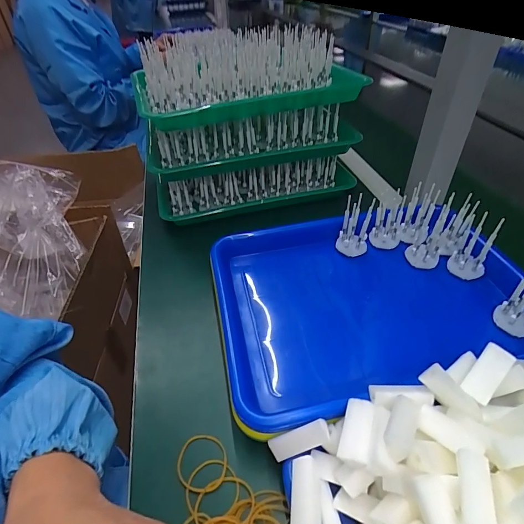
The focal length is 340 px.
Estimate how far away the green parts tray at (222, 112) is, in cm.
51.5
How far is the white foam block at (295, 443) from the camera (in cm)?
26.6
